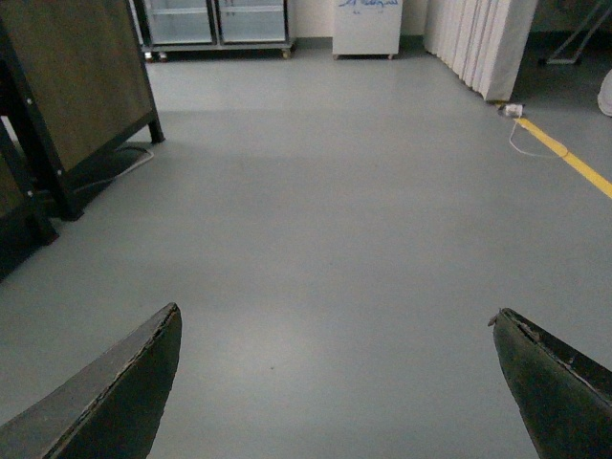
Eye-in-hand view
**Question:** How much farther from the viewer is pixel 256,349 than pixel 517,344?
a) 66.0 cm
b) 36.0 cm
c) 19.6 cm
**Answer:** a

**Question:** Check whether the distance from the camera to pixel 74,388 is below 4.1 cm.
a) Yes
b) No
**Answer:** b

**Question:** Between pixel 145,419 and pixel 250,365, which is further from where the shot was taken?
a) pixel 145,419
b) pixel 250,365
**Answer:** b

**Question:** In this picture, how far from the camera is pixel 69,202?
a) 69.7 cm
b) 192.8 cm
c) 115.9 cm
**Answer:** c

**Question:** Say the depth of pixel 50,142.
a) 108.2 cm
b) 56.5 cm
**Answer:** a

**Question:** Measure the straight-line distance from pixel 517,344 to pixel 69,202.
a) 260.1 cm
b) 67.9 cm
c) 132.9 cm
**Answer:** c

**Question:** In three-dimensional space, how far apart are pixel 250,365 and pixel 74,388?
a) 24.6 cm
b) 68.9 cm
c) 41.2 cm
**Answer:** b

